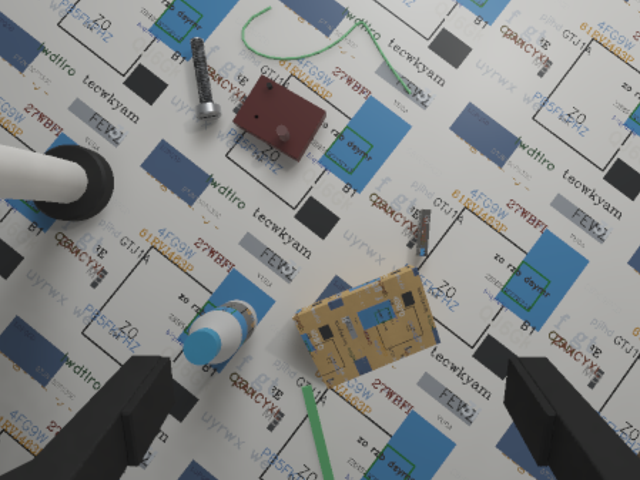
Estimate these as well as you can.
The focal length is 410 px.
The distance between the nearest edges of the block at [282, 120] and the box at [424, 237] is 15.6 centimetres.
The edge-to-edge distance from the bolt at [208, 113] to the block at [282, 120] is 1.8 centimetres.
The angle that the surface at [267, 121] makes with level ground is 0°.
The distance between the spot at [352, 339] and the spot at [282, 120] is 26.5 centimetres.
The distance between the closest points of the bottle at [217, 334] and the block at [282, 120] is 17.9 centimetres.
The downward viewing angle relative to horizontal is 87°.
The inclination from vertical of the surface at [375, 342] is 62°.
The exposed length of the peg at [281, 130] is 2.7 centimetres.
